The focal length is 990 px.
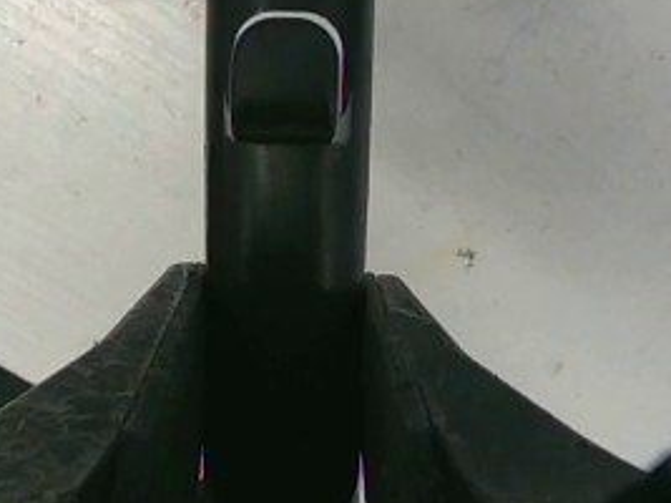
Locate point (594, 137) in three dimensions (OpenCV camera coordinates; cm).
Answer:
(6.9, -3.1, 26.4)

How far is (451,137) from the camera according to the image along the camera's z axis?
26.3 centimetres

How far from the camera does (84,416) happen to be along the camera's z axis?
0.294ft

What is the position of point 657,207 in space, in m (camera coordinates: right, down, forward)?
(0.088, -0.012, 0.274)

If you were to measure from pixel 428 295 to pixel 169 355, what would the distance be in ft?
0.60

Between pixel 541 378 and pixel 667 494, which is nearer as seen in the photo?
pixel 667 494

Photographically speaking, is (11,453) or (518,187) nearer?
(11,453)

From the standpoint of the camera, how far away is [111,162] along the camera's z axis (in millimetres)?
262

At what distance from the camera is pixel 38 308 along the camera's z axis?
281mm

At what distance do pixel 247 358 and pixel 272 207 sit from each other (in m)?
0.02

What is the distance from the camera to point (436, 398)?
0.10 meters

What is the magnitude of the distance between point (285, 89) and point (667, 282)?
19.2cm

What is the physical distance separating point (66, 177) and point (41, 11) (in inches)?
1.79

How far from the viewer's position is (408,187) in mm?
269

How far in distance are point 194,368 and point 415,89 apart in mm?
151

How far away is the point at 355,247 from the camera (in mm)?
133

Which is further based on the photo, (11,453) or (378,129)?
(378,129)

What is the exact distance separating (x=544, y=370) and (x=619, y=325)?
25mm

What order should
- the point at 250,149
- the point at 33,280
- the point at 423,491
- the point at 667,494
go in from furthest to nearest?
the point at 33,280
the point at 250,149
the point at 423,491
the point at 667,494

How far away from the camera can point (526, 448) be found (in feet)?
0.27

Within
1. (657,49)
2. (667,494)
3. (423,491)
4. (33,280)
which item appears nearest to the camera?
(667,494)

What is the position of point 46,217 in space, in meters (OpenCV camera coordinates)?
(-0.079, -0.009, 0.269)

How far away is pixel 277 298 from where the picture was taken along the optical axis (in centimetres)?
13.2
